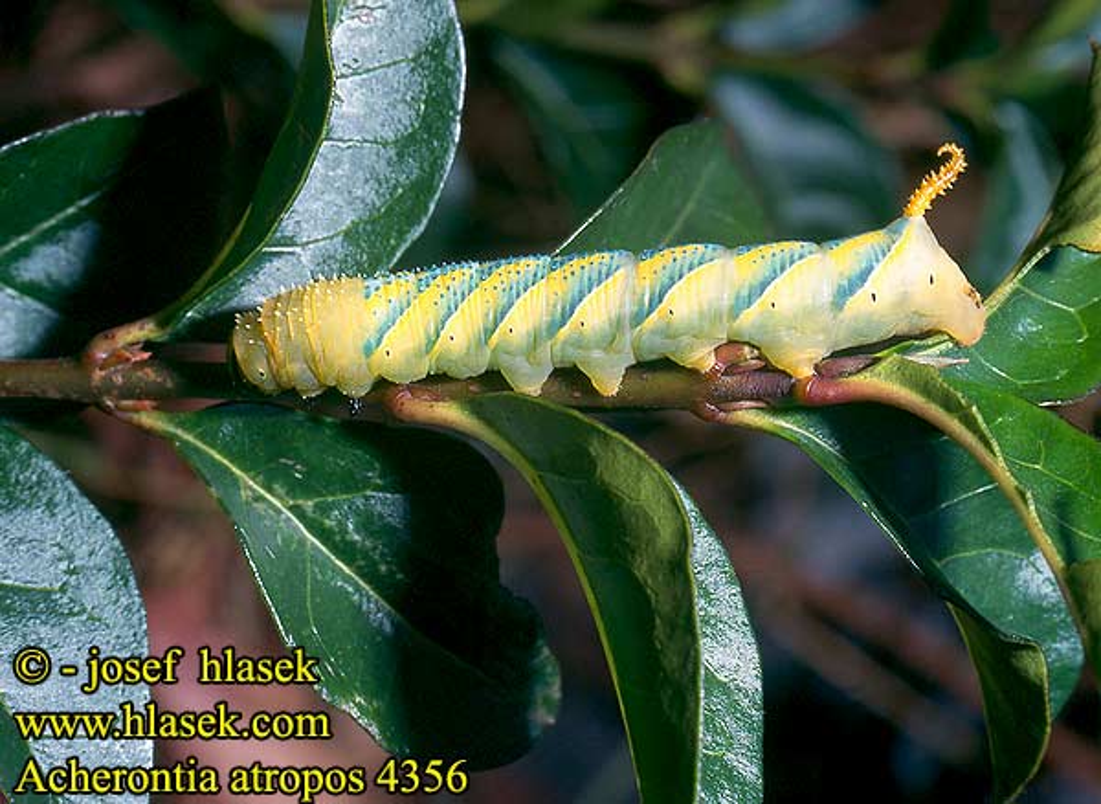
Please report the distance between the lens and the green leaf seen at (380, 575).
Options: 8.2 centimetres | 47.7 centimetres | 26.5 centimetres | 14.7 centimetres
26.5 centimetres
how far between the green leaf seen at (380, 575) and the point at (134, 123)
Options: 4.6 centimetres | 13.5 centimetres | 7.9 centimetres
7.9 centimetres
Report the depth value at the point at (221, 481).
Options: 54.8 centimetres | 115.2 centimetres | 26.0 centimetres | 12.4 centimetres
26.0 centimetres
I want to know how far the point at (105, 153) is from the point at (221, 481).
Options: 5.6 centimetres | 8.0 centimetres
5.6 centimetres
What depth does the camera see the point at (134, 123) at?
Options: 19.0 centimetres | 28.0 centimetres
28.0 centimetres
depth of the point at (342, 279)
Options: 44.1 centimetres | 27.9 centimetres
27.9 centimetres
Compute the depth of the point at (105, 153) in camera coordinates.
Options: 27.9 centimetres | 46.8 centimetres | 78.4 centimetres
27.9 centimetres
